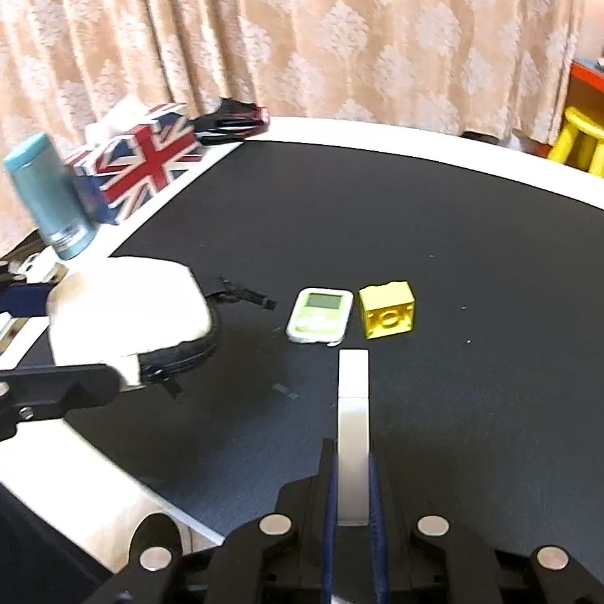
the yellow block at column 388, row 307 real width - 36 millimeters
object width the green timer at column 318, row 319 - 42 millimeters
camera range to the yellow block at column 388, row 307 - 257 millimeters
